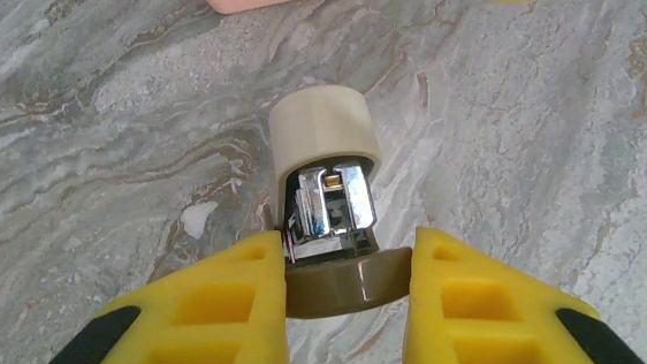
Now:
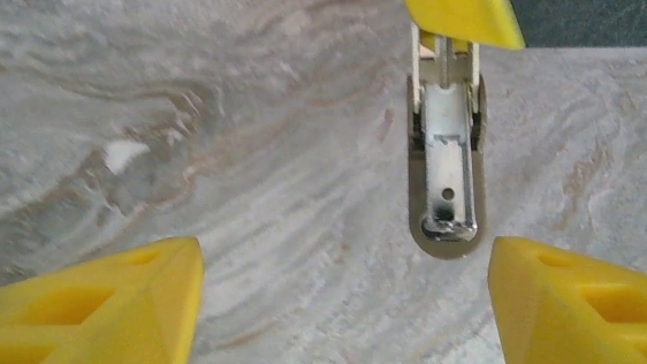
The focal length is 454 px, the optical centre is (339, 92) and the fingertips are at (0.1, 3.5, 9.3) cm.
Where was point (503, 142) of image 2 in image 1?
[546, 55]
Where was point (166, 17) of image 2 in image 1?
[187, 84]
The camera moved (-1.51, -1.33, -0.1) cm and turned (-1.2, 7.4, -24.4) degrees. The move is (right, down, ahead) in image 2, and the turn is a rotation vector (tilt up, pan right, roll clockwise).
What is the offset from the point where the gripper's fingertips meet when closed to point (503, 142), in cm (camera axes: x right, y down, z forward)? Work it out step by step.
In image 1: (546, 55)
Lens distortion: small
With the camera's turn undone = (546, 55) rotated by (1.2, -7.4, 24.4) degrees = (479, 120)
Parallax in x = 479 - 503 = -24 px
Pixels from centre = 479 - 339 = 140 px
Depth = (focal length * move right - pixels from centre * move ahead) / parallax = (454 * (-1.51) - 140 * (-0.1)) / (-24) = (-685.54 - (-14)) / (-24) = -671.54 / (-24) = 28.0 cm
Right of the camera = (x - centre x) * depth / focal length = (503 - 339) * 28.0 / 454 = 10.1 cm
Down from the camera = (y - centre y) * depth / focal length = (142 - 92) * 28.0 / 454 = 3.1 cm
Offset = (right, down, depth) - fingertips = (10.1, 3.1, 28.0) - (0.1, 3.5, 9.3) = (10.0, -0.4, 18.7) cm
Between the fingers? no
